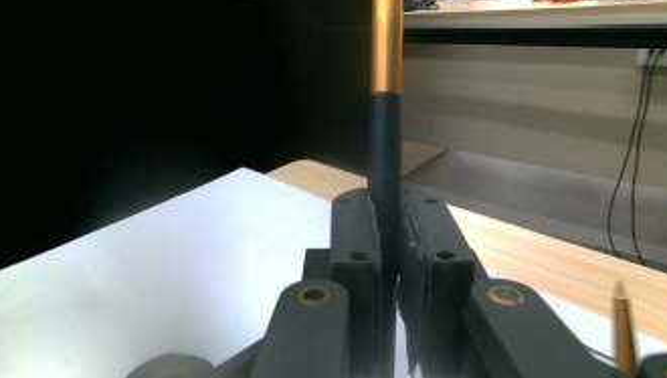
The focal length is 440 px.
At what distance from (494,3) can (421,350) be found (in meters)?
1.683

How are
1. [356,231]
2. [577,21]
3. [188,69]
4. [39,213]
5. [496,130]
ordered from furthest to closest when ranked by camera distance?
[496,130], [188,69], [39,213], [577,21], [356,231]

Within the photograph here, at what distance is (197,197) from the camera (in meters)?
0.549

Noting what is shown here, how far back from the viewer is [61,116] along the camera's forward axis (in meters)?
1.109

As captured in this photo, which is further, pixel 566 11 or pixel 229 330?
pixel 566 11

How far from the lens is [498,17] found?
1.276 metres

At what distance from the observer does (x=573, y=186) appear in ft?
5.083

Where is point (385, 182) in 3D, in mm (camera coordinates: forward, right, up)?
(90, 11, 1)

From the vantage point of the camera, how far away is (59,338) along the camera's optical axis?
1.131 ft

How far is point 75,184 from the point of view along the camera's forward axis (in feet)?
3.771

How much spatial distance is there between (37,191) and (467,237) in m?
1.081

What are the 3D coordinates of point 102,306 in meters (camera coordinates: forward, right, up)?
(0.374, -0.197, -0.100)

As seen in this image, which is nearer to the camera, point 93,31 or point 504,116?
point 93,31

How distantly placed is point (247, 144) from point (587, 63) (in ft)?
3.580

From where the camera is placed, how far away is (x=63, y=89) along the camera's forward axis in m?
1.105

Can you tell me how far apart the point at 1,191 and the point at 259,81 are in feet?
2.712

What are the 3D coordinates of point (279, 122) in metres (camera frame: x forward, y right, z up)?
(1.618, -0.194, 0.243)

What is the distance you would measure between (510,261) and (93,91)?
1.144m

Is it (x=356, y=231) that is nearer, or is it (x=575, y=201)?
(x=356, y=231)

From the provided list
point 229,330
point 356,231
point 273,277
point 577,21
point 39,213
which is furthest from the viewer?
point 39,213

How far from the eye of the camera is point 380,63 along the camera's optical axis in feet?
0.303

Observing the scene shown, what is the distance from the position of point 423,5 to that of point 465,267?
1.892 metres

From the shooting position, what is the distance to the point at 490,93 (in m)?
1.473
